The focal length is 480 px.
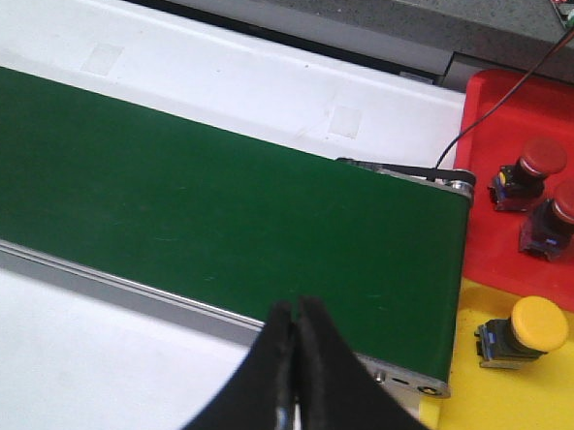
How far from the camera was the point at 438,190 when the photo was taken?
0.382 m

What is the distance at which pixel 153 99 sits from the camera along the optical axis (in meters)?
0.506

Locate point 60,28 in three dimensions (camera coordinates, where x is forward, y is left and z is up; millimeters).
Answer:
(553, 260, 215)

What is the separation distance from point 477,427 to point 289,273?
0.605ft

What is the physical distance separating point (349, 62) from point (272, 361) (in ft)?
1.699

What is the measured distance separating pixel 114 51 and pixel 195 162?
241 mm

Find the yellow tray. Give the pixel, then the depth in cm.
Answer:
(529, 413), 36.8 cm

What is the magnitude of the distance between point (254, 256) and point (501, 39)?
32.2cm

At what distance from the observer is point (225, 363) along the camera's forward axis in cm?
37.8

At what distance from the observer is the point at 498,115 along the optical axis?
518 mm

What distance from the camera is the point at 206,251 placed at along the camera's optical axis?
0.347 m

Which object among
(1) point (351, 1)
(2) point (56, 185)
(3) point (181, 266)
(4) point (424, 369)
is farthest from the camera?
(1) point (351, 1)

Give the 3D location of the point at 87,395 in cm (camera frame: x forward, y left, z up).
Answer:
(36.0, 14.7, -13.3)

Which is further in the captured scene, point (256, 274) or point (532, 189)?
point (532, 189)

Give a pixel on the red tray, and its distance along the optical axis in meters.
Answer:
(509, 248), 0.435 meters

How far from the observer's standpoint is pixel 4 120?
39.6cm

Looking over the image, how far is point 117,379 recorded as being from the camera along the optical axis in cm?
36.7

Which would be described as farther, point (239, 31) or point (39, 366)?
point (239, 31)

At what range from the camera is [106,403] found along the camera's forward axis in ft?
1.175

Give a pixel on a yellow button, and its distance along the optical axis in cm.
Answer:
(537, 325), 32.4 cm
